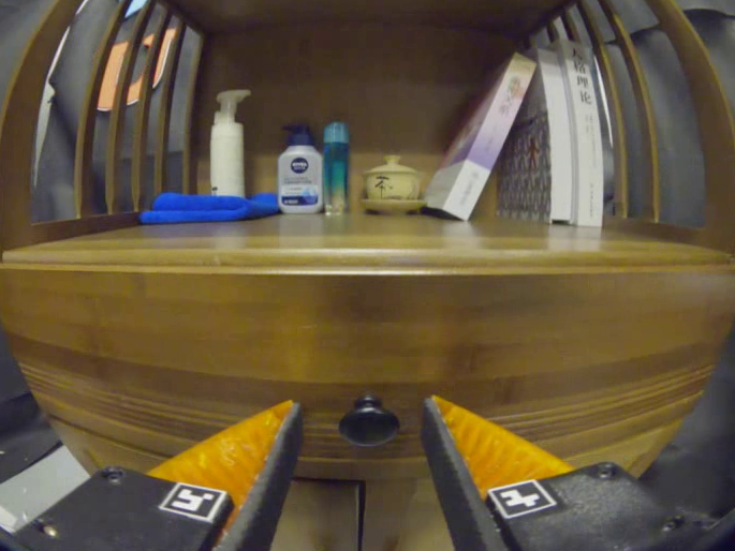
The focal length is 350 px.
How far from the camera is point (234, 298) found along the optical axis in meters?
0.143

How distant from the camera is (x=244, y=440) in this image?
104 millimetres

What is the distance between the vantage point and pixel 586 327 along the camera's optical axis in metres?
0.149

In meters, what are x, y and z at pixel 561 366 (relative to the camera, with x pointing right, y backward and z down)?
(0.102, -0.154, 0.055)

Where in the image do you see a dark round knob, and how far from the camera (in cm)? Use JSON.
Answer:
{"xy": [368, 422], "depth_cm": 13.9}

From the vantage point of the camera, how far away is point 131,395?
0.155m

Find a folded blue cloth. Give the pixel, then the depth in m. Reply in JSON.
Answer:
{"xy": [208, 207], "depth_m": 0.353}

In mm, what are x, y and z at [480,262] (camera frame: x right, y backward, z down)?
(49, -145, -7)

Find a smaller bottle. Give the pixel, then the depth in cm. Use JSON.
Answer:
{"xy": [299, 170], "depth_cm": 44.4}

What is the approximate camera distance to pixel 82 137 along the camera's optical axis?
0.217 metres

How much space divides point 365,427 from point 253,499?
0.246 feet

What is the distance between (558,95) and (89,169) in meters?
0.513

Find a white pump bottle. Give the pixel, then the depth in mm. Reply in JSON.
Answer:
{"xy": [228, 144], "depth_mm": 397}

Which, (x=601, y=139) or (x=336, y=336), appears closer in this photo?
(x=336, y=336)

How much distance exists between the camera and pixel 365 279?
14.1 cm

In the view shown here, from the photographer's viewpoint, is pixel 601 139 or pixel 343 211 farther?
pixel 343 211

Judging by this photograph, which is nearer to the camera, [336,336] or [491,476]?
[491,476]

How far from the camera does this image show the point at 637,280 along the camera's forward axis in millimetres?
142

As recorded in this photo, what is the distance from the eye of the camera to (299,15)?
0.383 metres

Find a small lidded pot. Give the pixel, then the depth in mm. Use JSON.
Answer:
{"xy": [393, 182], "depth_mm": 414}

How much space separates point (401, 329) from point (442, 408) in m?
0.043

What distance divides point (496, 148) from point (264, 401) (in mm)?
340
